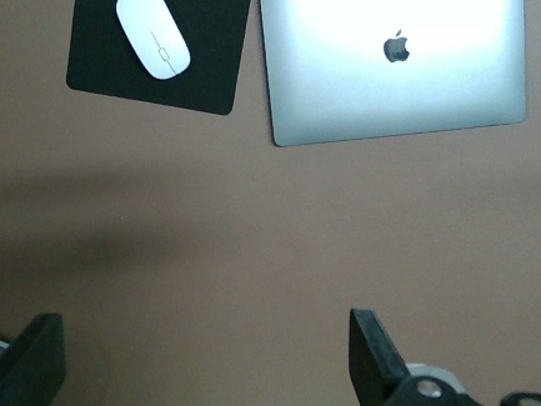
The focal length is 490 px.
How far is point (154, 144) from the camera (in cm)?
60.3
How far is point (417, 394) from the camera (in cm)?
10.2
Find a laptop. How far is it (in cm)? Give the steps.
Pixel: (401, 43)
Opposite edges: (265, 57), (522, 30)
Span in pixels = √((522 - 265)² + (57 - 30)²) = 258 px
Real span ≈ 30.3 cm
Distance = focal length · real span / span in pixels = 490 · 30.3 / 258 = 57.5 cm
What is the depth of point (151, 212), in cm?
61.7
